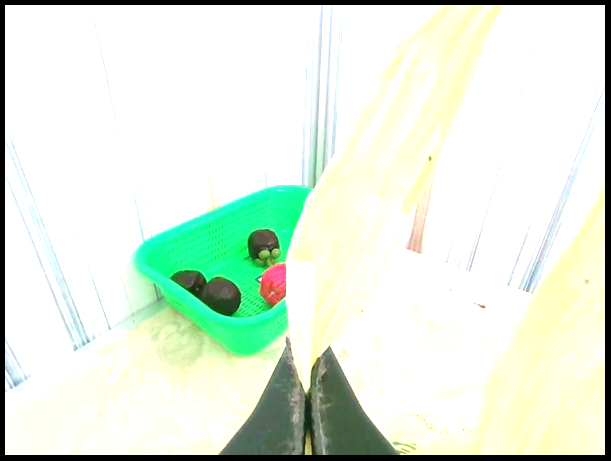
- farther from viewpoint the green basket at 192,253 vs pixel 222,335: the green basket at 192,253
